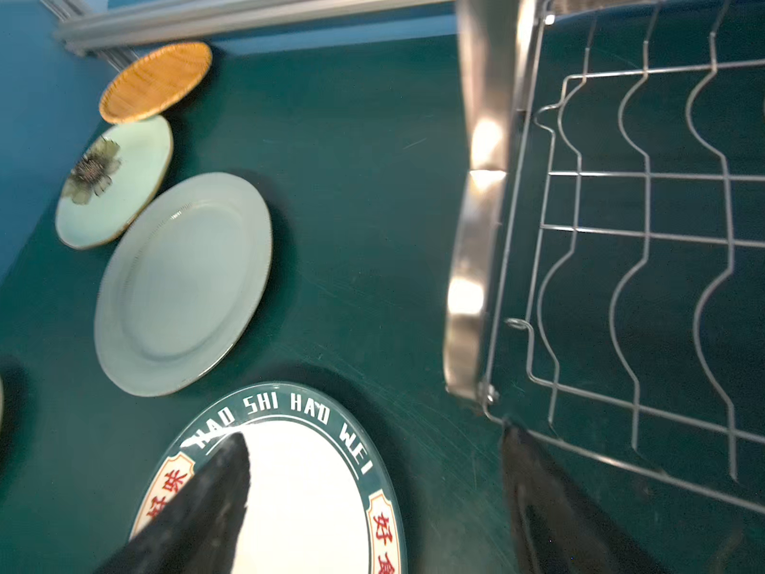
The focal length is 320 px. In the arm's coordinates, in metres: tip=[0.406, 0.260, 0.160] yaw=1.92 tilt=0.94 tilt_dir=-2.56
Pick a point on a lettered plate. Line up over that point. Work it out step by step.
Lettered plate: at (321, 523)
Spot straight below the gripper: (427, 431)
Error right in the picture ≈ -0.073 m
Error up in the picture ≈ -0.051 m
Picture right, in the arm's axes = (cos(yaw), sin(yaw)) = (cos(1.92), sin(1.92)) = (-0.342, 0.940)
Picture up, in the arm's axes = (-sin(yaw), cos(yaw)) = (-0.940, -0.342)
Move = error right × picture right + error up × picture up = -0.073 × (-0.342, 0.940) + (-0.051) × (-0.940, -0.342) = (0.073, -0.051) m
Goal = tip + move = (0.406, 0.260) + (0.073, -0.051) = (0.479, 0.209) m
Distance to move = √(0.073² + (-0.051)²) = 0.089 m
Already lined up (within 0.02 m)? 0.089 ≥ 0.02, so no
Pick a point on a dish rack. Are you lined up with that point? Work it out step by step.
Dish rack: at (652, 329)
Spot straight below the gripper: (427, 431)
Error right in the picture ≈ 0.144 m
Error up in the picture ≈ 0.052 m
Picture right, in the arm's axes = (cos(yaw), sin(yaw)) = (cos(1.92), sin(1.92)) = (-0.342, 0.940)
Picture up, in the arm's axes = (-sin(yaw), cos(yaw)) = (-0.940, -0.342)
Move = error right × picture right + error up × picture up = 0.144 × (-0.342, 0.940) + 0.052 × (-0.940, -0.342) = (-0.098, 0.118) m
Goal = tip + move = (0.406, 0.260) + (-0.098, 0.118) = (0.308, 0.378) m
Distance to move = √((-0.098)² + 0.118²) = 0.153 m
Lined up (within 0.02 m)? 0.153 ≥ 0.02, so no
